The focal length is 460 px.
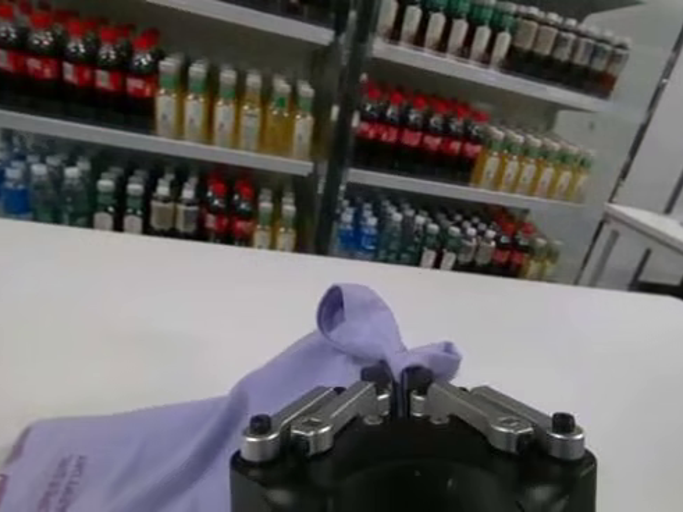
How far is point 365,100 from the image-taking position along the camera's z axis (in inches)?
52.22

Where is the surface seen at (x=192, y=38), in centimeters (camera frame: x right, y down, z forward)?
(-45.0, -66.1, 142.7)

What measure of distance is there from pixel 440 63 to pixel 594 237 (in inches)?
31.30

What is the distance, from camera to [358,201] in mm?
1600

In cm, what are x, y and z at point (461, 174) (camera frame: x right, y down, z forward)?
(39.3, -26.6, 148.4)

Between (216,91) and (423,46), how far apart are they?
599 millimetres

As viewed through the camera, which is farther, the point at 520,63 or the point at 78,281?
the point at 520,63

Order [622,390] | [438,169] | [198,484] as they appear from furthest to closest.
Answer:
[438,169] > [622,390] > [198,484]

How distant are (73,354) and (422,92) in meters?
1.46

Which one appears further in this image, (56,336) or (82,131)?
(82,131)

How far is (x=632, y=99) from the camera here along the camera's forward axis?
1432 millimetres

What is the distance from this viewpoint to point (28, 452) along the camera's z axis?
27.3 cm

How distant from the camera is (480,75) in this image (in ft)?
4.44

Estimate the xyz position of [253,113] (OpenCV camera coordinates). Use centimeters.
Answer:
(-23.6, -38.8, 127.2)

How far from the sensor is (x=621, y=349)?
1.814 feet

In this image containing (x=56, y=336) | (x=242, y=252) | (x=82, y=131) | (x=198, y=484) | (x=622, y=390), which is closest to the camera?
(x=198, y=484)

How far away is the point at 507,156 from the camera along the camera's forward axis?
57.73 inches

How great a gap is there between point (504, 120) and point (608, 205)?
524mm

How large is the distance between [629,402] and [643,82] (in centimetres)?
134.1

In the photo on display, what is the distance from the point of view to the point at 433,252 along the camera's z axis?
152.6 centimetres

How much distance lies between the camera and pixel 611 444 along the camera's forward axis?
0.39 meters

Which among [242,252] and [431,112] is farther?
[431,112]

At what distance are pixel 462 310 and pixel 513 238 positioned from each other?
1.16m
